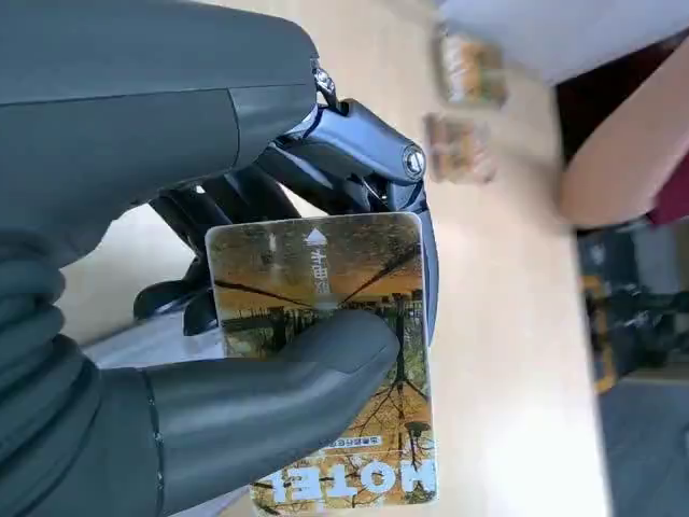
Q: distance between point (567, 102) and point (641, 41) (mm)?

My estimate is 100 millimetres.

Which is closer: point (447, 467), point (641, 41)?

Point (447, 467) is closer to the camera.

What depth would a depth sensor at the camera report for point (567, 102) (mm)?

520 millimetres or so.

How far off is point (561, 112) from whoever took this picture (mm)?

I'd estimate 514 millimetres.

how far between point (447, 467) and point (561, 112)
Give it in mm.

roughly 417 millimetres

